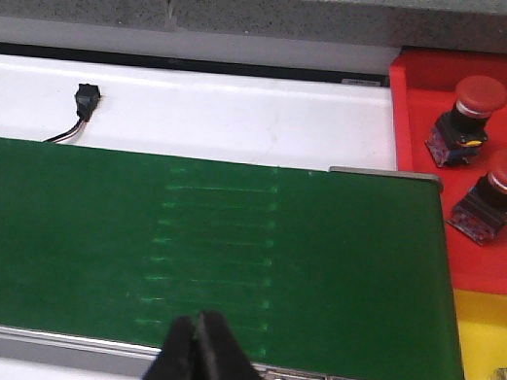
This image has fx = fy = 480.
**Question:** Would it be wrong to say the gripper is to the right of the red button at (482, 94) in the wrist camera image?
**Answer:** Yes.

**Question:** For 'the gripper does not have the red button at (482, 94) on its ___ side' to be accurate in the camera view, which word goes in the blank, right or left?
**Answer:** Left.

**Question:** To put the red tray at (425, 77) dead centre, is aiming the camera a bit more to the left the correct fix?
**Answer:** No.

